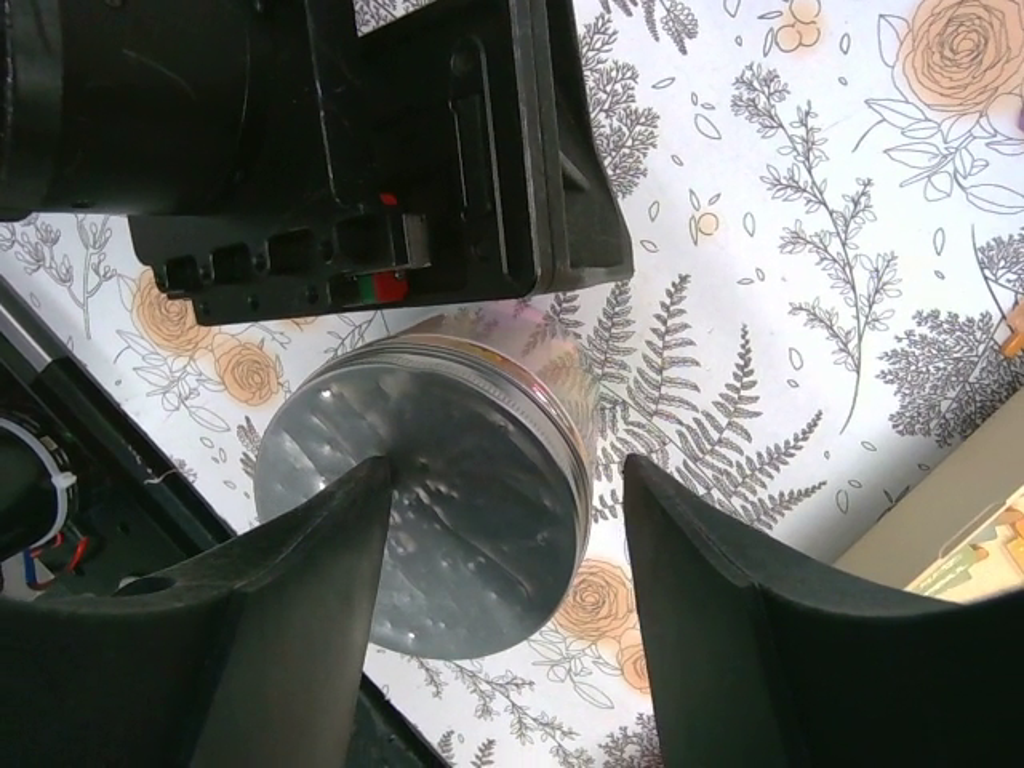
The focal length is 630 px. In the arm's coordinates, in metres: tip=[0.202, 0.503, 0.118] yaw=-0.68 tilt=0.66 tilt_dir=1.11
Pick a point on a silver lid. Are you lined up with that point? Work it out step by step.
Silver lid: at (492, 484)
Spot straight below the gripper: (506, 471)
Gap right in the picture ≈ -0.002 m
Gap up in the picture ≈ 0.000 m
Picture right, in the arm's axes = (cos(yaw), sin(yaw)) = (cos(-0.68), sin(-0.68)) = (0.778, -0.629)
Picture up, in the arm's axes = (-sin(yaw), cos(yaw)) = (0.629, 0.778)
Move = gap right × picture right + gap up × picture up = -0.002 × (0.778, -0.629) + 0.000 × (0.629, 0.778) = (-0.002, 0.001) m
New position = tip + move = (0.202, 0.503) + (-0.002, 0.001) = (0.200, 0.504) m
Length of the move = √((-0.002)² + 0.001²) = 0.002 m
Lined up (within 0.02 m)? 0.002 < 0.02, so yes
